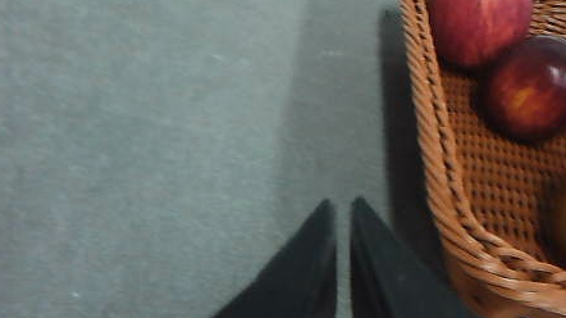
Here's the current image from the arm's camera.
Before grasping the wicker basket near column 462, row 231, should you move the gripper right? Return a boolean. True
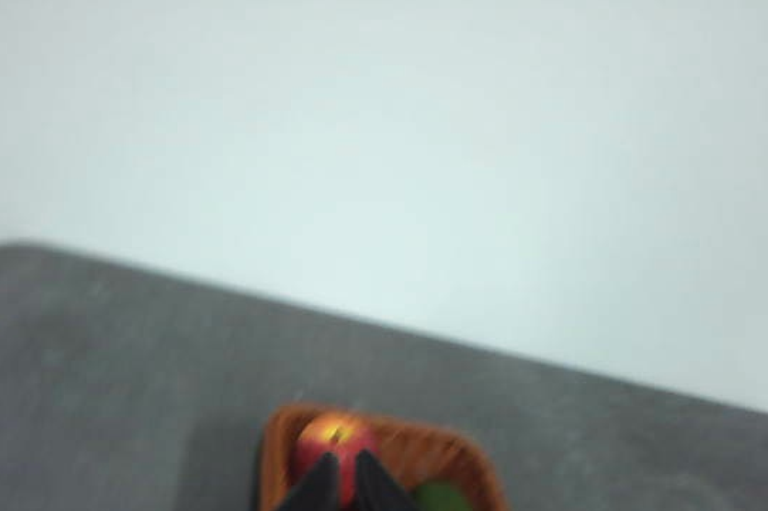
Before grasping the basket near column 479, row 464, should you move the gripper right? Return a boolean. True
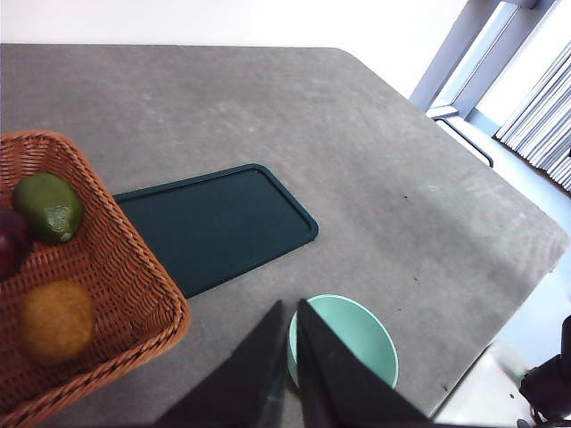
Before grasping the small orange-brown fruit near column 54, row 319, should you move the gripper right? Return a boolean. False
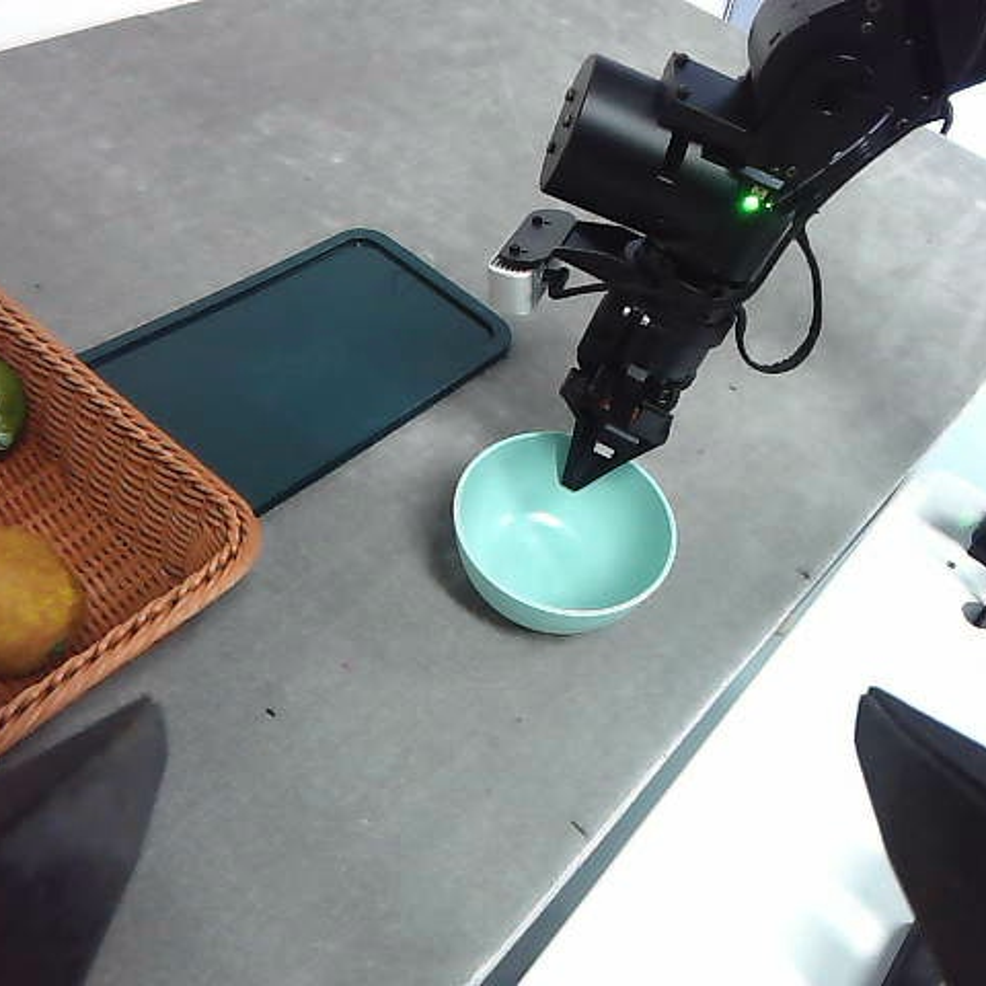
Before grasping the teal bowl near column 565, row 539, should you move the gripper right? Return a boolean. True
